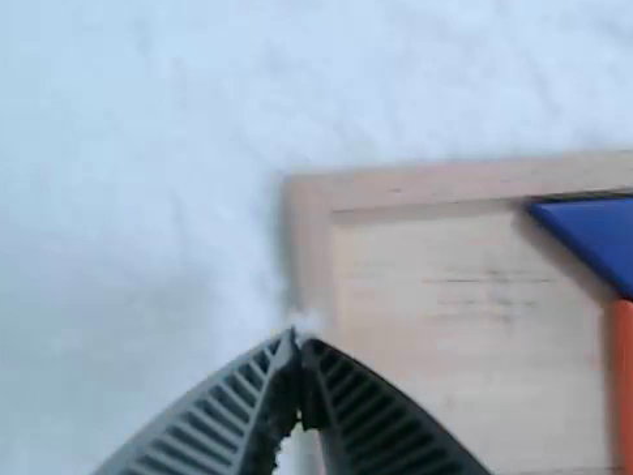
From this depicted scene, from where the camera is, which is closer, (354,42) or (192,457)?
(192,457)

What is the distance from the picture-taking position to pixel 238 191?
0.508 ft

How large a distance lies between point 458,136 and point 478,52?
2.2 cm

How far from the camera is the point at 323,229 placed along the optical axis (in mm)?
148

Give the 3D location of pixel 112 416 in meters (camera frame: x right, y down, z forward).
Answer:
(-0.054, 0.047, 0.157)

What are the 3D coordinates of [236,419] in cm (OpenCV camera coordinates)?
(-1.3, 3.0, 9.9)

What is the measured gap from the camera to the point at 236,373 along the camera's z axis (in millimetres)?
110

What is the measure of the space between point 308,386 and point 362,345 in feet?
0.14

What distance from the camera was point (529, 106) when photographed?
0.509ft

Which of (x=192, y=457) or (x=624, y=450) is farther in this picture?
(x=624, y=450)

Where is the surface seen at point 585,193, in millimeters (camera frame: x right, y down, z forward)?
(70, -11, 152)

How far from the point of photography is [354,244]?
0.508 feet

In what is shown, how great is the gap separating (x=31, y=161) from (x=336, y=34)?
3.32 inches

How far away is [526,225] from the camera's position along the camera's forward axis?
6.11 inches

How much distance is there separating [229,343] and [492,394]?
7.2cm

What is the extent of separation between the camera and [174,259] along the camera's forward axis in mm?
155

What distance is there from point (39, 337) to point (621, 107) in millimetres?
164

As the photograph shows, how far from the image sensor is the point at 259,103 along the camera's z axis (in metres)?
0.15

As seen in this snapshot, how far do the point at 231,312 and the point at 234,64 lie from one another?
6.4cm

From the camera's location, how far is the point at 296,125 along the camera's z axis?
6.08 inches
